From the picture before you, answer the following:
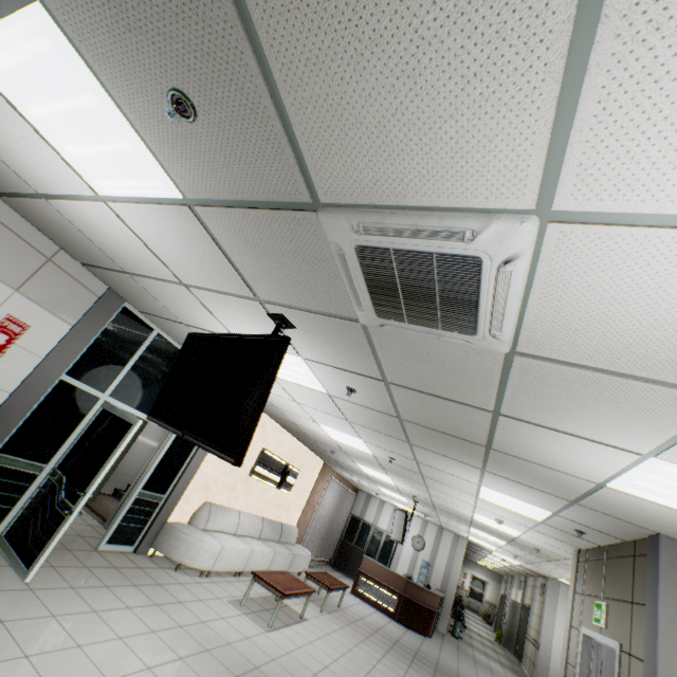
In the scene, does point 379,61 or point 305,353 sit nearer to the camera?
point 379,61

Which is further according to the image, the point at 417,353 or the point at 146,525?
the point at 146,525

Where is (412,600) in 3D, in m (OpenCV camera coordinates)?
(2.33, 8.29, 10.72)

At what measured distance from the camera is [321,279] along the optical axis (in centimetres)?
228

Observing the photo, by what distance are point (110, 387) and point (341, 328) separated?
4.18m

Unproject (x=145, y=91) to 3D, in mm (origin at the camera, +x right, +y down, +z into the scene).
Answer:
(-898, -1149, 1574)

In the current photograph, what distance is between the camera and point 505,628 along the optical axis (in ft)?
54.9

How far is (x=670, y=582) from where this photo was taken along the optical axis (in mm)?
3391

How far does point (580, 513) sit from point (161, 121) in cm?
570

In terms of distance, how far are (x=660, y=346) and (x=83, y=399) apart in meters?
6.05

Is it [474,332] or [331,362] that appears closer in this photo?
[474,332]

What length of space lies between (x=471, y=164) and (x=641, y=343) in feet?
3.91

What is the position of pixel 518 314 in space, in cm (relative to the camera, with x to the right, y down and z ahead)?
(95, -13, 178)

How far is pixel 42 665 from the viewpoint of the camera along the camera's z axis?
2838mm

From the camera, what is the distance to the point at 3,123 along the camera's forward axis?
2.32 m

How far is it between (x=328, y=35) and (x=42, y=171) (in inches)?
111

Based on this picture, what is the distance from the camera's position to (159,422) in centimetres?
282

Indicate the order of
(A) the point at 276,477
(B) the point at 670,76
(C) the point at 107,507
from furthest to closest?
(A) the point at 276,477 > (C) the point at 107,507 > (B) the point at 670,76

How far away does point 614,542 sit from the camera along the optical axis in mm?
4684

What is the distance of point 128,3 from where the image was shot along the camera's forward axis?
1263mm

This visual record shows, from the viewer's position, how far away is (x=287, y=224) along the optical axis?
1946 mm

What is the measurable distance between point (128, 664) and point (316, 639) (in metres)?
4.04

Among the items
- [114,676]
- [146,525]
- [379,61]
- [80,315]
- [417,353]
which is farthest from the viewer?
[146,525]
